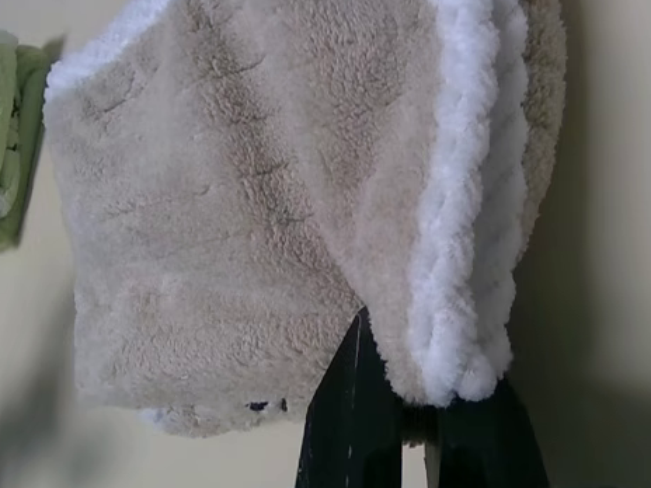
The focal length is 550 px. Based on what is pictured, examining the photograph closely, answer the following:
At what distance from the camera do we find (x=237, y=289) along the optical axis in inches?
5.24

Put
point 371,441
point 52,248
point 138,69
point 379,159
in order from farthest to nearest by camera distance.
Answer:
point 52,248 → point 138,69 → point 379,159 → point 371,441

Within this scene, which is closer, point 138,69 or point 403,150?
point 403,150

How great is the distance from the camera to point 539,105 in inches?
3.89

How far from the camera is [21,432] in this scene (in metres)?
0.343

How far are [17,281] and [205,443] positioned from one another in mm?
289

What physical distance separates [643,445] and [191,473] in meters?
0.143

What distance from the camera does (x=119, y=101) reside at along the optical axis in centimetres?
16.2

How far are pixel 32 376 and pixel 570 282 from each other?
0.334 metres

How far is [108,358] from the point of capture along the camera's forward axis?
0.154 m

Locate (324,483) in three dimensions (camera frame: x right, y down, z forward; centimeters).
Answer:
(0.0, 3.3, 7.6)

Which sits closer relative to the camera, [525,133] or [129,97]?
[525,133]

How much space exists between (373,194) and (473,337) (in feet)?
0.117

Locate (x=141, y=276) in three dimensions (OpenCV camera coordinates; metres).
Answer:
(-0.051, 0.009, 0.155)

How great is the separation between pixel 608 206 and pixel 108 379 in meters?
0.133

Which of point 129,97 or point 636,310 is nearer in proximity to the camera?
point 636,310

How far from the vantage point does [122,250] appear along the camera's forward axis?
0.525 ft

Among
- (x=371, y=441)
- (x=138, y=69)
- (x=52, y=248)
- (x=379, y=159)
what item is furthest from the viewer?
(x=52, y=248)

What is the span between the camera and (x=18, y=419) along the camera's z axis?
35.0cm

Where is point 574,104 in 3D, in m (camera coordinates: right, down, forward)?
(0.050, -0.028, 0.109)

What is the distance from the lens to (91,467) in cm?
24.9

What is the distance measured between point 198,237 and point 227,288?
0.052 ft

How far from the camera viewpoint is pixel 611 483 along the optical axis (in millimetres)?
93
